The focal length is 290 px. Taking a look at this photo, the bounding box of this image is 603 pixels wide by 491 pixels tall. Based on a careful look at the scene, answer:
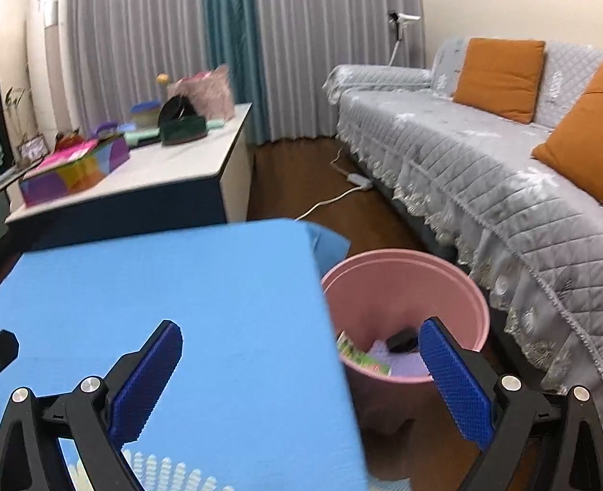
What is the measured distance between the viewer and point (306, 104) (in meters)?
2.11

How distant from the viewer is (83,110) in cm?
174.7

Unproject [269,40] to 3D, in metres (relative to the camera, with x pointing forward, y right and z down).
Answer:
(1.794, -0.232, -1.521)

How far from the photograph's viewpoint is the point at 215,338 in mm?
306

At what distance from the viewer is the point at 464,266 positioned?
0.64 m

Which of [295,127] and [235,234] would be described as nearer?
[235,234]

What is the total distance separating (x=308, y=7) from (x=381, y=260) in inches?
85.29

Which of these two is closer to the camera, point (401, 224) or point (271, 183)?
point (401, 224)

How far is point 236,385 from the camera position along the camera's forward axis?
10.09 inches

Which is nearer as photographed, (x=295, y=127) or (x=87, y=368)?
(x=87, y=368)

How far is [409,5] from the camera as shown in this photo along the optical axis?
5.453 ft

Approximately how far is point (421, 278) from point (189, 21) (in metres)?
2.32

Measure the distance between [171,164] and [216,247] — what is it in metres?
0.23

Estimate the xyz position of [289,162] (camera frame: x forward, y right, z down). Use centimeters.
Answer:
(178.8, -7.7, -51.7)

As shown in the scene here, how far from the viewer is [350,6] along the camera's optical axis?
1.69 meters

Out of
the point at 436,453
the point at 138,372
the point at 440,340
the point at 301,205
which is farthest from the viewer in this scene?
the point at 301,205

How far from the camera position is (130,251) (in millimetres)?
462

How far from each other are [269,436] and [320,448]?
4.4 centimetres

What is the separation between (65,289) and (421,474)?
697 mm

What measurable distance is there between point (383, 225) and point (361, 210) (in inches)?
5.66

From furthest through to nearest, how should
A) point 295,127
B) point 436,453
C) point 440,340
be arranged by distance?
point 295,127 → point 436,453 → point 440,340

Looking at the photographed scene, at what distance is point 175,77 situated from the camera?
6.030 feet

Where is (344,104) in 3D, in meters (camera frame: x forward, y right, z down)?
(1.515, 0.244, -0.796)
